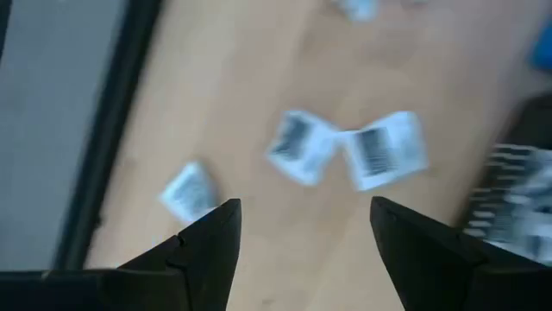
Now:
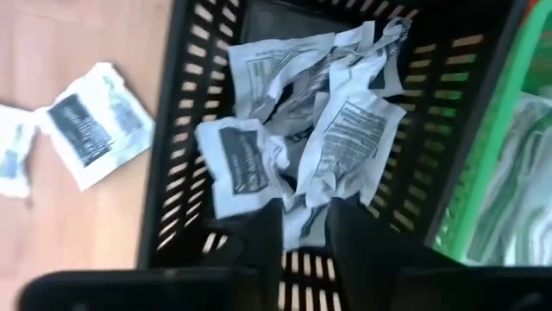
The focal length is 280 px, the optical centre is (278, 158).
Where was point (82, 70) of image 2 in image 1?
[387, 112]
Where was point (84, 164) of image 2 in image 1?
[366, 174]
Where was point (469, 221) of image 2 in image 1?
out of view
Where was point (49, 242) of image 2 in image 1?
[313, 223]
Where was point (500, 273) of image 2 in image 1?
on the gripper
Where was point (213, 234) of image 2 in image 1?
hidden
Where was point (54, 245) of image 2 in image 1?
[316, 226]
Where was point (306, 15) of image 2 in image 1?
out of view
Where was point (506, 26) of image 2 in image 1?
out of view
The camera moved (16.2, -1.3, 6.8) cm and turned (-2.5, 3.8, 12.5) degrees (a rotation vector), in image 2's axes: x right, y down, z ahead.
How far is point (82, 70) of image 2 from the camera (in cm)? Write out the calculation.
Match in image 1: (387, 112)
Lens distortion: small
With the camera's turn undone = (387, 112) rotated by (2.5, -3.8, -12.5) degrees = (354, 80)
Disparity in x = 354 - 82 = 272 px
Pixels from centre = 354 - 278 = 76 px
Depth = (focal length · move right - pixels from centre · move ahead) / disparity = (280 · 16.2 - 76 · 6.8) / 272 = (4536 - 516.8) / 272 = 4019.2 / 272 = 14.8 cm
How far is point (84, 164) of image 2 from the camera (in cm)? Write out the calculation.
Match in image 1: (366, 174)
Lens distortion: small
With the camera's turn undone = (366, 174) rotated by (2.5, -3.8, -12.5) degrees = (346, 145)
Disparity in x = 346 - 84 = 262 px
Pixels from centre = 346 - 278 = 68 px
Depth = (focal length · move right - pixels from centre · move ahead) / disparity = (280 · 16.2 - 68 · 6.8) / 262 = (4536 - 462.4) / 262 = 4073.6 / 262 = 15.5 cm
